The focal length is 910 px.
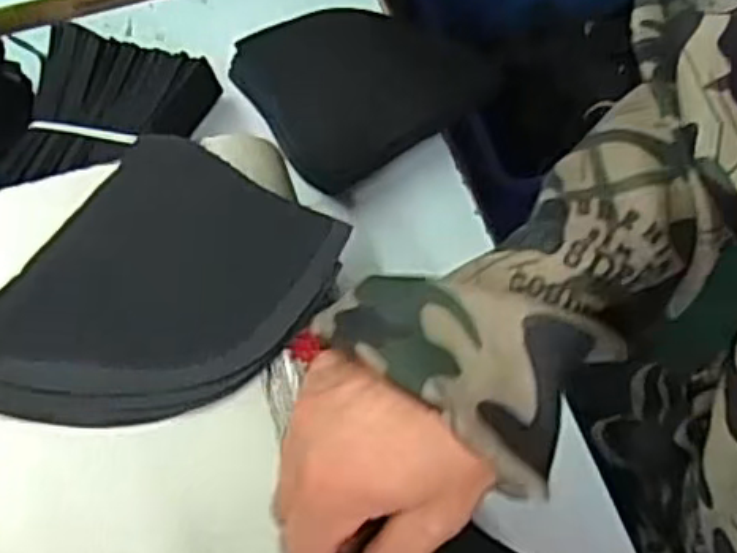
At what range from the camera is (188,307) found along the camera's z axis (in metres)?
0.438

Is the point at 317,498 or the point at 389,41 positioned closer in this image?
the point at 317,498

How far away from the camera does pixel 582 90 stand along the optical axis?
1.365 meters

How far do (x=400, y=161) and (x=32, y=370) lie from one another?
31.0 cm

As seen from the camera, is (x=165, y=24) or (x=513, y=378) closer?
(x=513, y=378)

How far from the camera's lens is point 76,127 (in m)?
0.571

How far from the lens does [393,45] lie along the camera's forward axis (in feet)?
2.048

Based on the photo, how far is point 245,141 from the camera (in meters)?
0.484

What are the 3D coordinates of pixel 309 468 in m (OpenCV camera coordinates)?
(-0.021, 0.067, 0.334)

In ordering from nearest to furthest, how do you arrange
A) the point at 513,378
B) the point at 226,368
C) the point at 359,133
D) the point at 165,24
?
1. the point at 513,378
2. the point at 226,368
3. the point at 359,133
4. the point at 165,24

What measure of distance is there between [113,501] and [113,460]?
1.7 cm

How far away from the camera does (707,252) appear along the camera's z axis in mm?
371

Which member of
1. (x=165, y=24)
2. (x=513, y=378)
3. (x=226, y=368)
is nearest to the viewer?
(x=513, y=378)

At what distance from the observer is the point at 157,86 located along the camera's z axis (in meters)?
0.606

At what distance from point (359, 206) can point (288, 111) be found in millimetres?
81

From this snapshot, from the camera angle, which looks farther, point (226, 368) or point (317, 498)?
point (226, 368)

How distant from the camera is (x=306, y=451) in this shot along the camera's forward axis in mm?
339

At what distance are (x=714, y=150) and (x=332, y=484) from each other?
0.615 ft

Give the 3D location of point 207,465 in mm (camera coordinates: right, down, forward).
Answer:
(-72, 83, 419)

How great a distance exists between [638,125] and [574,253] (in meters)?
0.067

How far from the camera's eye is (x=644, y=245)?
35.0cm

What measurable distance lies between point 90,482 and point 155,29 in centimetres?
38.2

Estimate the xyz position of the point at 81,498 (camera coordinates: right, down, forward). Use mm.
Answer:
(-126, 96, 412)
